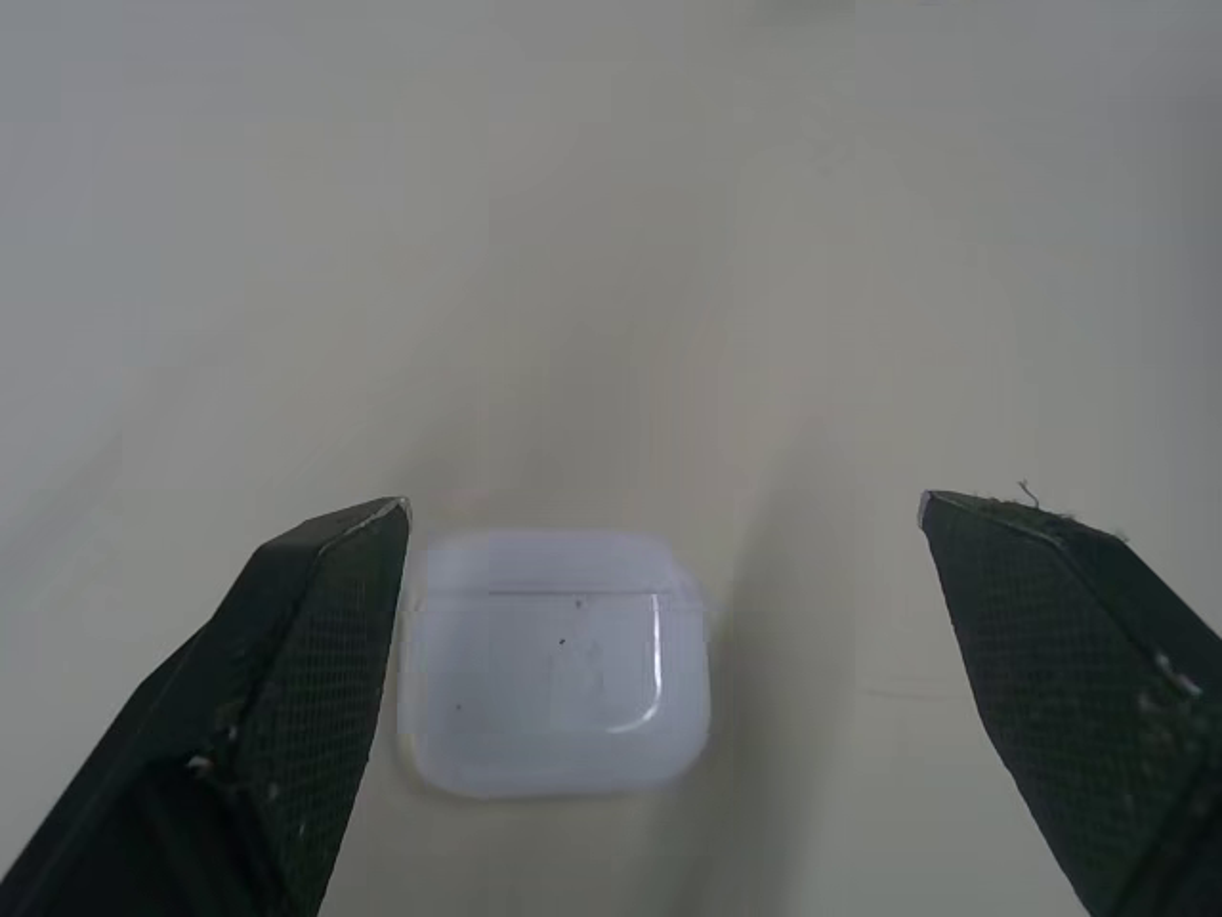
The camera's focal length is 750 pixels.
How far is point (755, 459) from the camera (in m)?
0.169
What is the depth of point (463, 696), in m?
0.132
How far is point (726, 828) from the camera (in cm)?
13.3
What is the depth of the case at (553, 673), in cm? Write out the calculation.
Physical size ≈ 4.8 cm
Endpoints: (553, 532), (553, 793)
Apparent size = 793 - 532 = 261 px
Depth = focal length × physical size / apparent size = 750 × 4.8 / 261 = 13.8 cm
